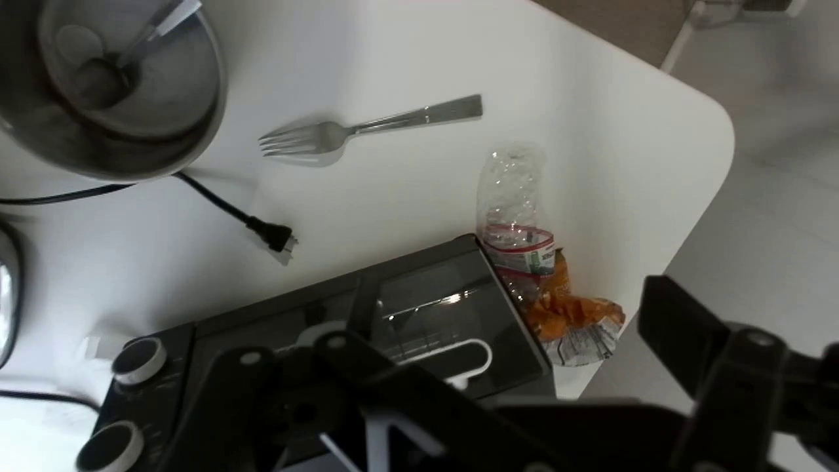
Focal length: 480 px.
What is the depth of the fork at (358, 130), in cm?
44.8
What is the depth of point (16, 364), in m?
0.484
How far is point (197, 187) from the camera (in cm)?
43.7
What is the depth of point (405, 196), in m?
0.488
